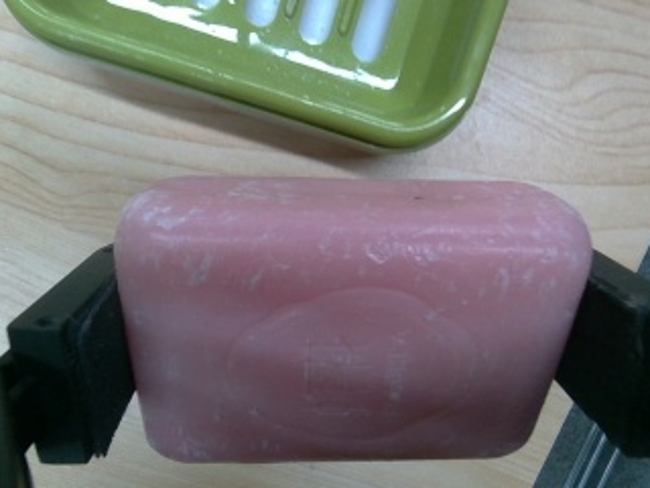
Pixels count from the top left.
the surface at x=102, y=210 range from camera (millimeters) = 151
line length the surface at x=124, y=125 to the surface at x=388, y=35 (millimeters) = 91
nearer of the surface at x=612, y=37 and the surface at x=330, y=271 = surface at x=330, y=271
the surface at x=124, y=125 z-depth (millimeters) = 145
viewer distance to the surface at x=388, y=35 (millimeters) = 139
distance from camera to the surface at x=80, y=354 (millimeters) = 61
camera depth of the surface at x=533, y=367 (millimeters) = 74
